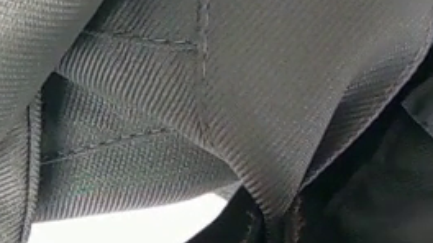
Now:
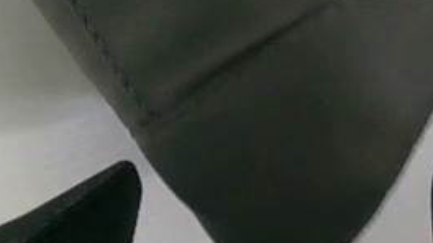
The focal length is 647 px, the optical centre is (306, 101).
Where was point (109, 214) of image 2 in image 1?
on the gripper
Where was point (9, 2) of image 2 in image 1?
out of view
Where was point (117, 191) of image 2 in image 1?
on the gripper
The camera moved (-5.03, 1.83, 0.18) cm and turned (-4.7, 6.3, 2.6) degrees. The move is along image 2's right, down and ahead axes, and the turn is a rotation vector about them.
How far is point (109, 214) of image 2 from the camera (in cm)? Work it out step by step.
Match in image 1: it moves with the camera, so can't triangulate
Estimated depth ≈ 13.0 cm
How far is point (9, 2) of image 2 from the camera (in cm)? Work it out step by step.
Match in image 1: out of view, so can't triangulate
Estimated depth ≈ 13.9 cm
